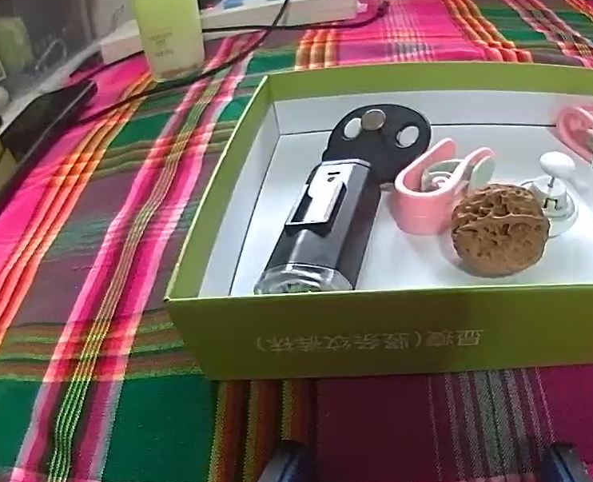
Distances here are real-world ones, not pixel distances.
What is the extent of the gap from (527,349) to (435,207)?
0.209 ft

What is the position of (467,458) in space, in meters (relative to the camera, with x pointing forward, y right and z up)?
(0.112, 0.042, -0.056)

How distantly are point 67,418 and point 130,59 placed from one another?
392mm

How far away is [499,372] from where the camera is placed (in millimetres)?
128

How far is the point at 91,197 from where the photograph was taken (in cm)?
25.2

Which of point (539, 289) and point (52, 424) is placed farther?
point (52, 424)

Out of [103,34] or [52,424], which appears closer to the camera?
[52,424]

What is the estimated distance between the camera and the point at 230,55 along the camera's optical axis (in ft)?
1.253

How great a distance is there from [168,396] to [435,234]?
0.108 m

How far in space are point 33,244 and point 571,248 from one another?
0.250 m

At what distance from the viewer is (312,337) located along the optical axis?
0.127 metres

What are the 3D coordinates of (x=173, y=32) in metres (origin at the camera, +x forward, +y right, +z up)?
(0.342, -0.099, 0.157)

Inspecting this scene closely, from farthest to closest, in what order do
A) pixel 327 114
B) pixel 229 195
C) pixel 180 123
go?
pixel 180 123 → pixel 327 114 → pixel 229 195

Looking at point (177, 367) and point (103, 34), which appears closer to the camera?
point (177, 367)

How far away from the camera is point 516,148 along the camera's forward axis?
210 millimetres

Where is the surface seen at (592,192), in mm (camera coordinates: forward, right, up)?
(167, 113, 23)

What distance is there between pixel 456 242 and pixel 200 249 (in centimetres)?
7.9

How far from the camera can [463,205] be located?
14.9 cm

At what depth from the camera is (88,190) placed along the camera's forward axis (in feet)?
0.847

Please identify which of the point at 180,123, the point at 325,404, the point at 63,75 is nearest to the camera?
the point at 325,404

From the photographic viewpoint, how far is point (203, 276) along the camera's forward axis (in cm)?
14.9

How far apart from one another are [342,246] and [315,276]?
0.016 metres

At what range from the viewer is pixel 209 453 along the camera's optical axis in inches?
5.08
